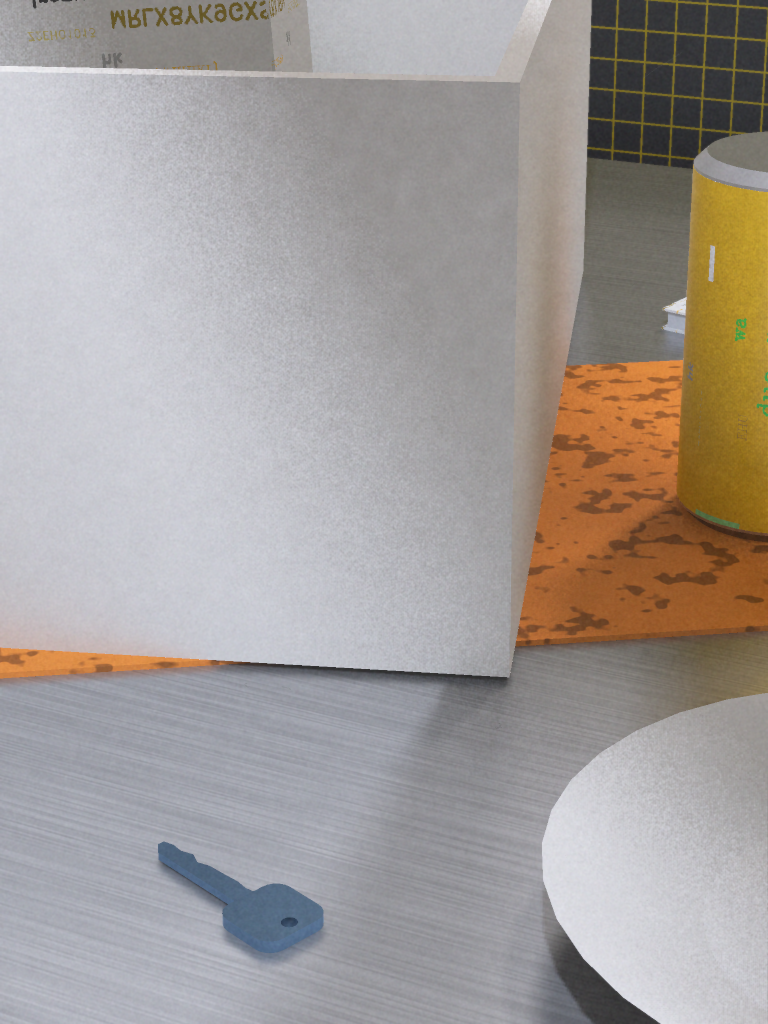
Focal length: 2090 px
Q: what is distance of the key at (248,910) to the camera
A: About 48.9 centimeters.
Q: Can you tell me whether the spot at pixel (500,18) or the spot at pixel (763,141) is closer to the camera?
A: Should be the spot at pixel (763,141).
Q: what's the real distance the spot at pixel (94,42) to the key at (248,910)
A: I'd say 29.2 centimeters.
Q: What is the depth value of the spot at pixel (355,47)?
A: It's about 92.7 centimeters away.
